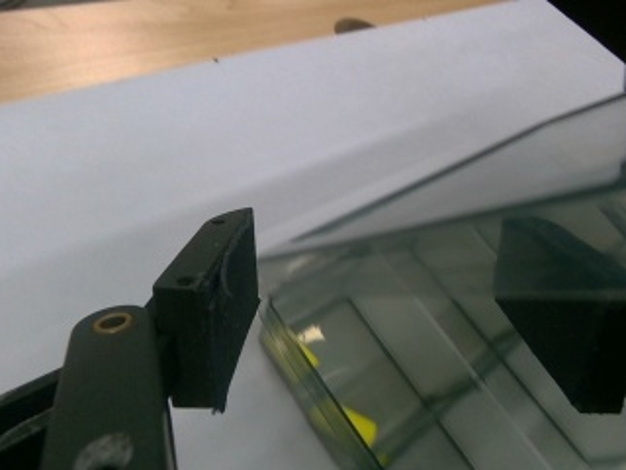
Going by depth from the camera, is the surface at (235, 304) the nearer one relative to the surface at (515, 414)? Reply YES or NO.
YES

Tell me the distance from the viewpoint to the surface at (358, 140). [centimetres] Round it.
approximately 26 centimeters

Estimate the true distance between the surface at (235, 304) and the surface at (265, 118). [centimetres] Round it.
approximately 18 centimeters

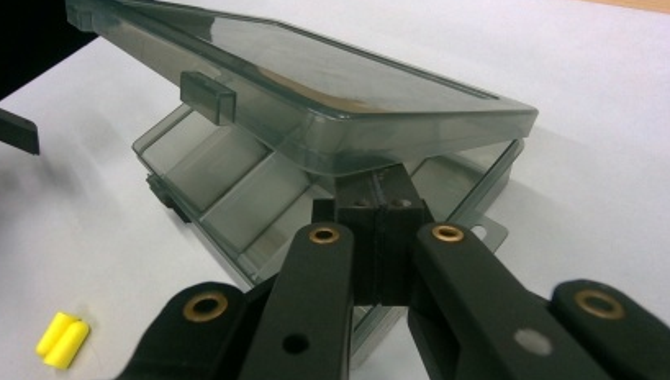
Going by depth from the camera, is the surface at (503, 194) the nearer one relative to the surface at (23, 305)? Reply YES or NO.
YES

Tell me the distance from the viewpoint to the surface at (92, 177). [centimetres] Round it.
approximately 30 centimeters

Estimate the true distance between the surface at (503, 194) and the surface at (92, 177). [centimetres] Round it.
approximately 31 centimeters

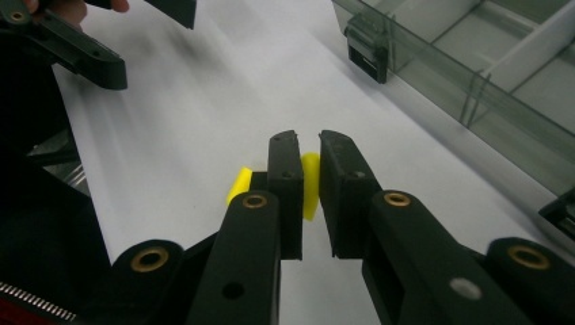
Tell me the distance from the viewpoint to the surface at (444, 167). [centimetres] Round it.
approximately 14 centimeters

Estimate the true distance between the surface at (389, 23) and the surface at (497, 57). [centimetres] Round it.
approximately 6 centimeters

